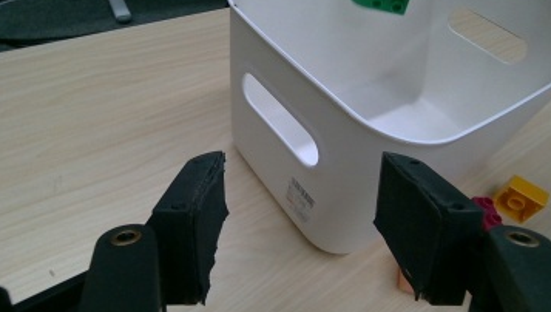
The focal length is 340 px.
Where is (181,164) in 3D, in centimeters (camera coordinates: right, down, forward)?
(-8.7, 0.8, 31.0)

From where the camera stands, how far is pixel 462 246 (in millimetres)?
70

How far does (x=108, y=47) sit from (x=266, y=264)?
33.1cm

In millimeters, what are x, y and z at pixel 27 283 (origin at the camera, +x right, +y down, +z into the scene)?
(-173, 89, 229)

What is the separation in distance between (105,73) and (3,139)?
0.402 feet

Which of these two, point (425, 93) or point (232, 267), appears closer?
point (232, 267)

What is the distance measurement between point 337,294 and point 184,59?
0.32m

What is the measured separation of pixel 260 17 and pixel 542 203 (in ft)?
0.94

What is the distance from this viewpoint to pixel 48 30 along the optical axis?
1.46m

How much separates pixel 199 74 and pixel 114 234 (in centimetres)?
34.9

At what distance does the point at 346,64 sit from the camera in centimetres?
37.9

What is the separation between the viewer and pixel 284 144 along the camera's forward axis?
0.23 meters

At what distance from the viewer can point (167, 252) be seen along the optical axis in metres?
0.07

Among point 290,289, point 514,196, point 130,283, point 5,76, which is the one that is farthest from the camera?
point 5,76

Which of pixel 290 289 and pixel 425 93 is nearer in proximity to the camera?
pixel 290 289

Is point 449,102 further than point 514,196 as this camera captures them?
Yes

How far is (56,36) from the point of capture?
1.44 m

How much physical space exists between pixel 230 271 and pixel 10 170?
211 millimetres

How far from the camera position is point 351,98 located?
1.290 feet

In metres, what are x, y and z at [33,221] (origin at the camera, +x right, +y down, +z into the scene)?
(-0.189, 0.051, 0.259)

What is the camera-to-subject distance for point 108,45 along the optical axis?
0.41 meters

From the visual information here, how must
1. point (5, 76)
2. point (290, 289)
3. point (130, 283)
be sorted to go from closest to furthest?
point (130, 283) → point (290, 289) → point (5, 76)

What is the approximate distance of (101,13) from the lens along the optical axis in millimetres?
1588
